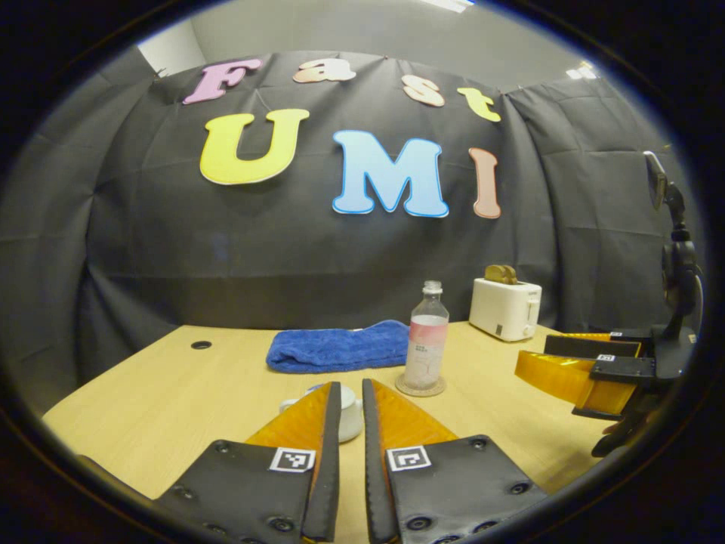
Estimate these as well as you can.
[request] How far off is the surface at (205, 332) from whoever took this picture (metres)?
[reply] approx. 0.598 m
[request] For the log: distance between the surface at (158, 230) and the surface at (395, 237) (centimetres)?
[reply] approx. 75.2 cm
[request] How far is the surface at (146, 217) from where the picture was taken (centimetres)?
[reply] approx. 51.1 cm
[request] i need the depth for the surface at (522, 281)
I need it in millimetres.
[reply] approx. 820 mm
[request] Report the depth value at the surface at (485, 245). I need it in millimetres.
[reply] approx. 813 mm
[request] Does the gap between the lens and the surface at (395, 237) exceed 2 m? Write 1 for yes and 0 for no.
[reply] 0
